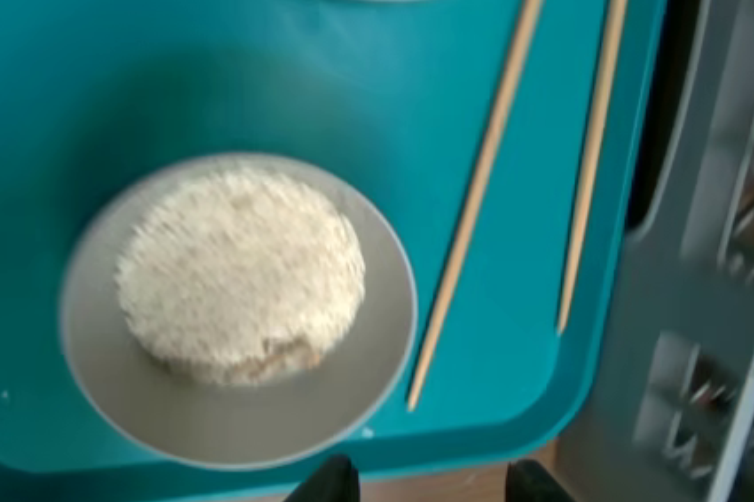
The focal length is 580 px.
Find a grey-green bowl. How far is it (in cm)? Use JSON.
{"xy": [238, 428], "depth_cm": 23.8}
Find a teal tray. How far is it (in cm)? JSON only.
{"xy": [80, 71], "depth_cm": 20.4}
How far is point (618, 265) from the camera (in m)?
0.295
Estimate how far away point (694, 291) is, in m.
0.250
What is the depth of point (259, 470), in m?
0.270
